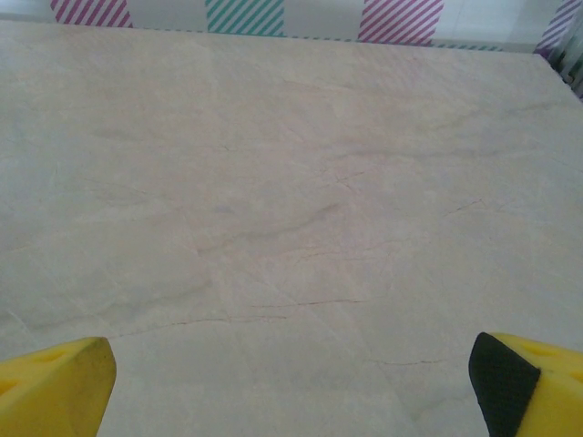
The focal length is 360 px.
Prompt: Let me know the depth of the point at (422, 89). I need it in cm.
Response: about 33.7 centimetres

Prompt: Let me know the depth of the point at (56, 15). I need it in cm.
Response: about 40.3 centimetres

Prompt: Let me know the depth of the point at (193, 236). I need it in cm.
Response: about 21.7 centimetres

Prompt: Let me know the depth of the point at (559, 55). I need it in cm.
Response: about 41.5 centimetres

